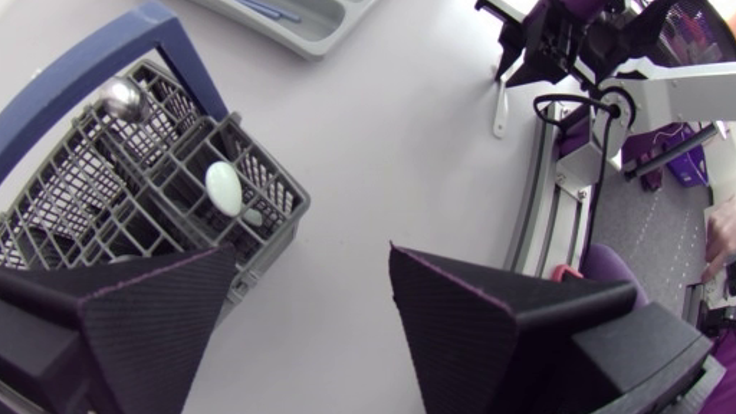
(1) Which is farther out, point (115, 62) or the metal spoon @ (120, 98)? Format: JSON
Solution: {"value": "metal spoon @ (120, 98)"}
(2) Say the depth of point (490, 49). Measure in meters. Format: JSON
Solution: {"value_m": 0.394}
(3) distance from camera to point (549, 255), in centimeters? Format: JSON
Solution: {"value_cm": 29.2}
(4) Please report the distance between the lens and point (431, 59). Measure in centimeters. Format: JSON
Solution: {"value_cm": 36.0}
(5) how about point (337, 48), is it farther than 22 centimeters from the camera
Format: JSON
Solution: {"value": true}
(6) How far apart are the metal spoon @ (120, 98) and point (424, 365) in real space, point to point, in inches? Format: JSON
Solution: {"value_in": 7.5}
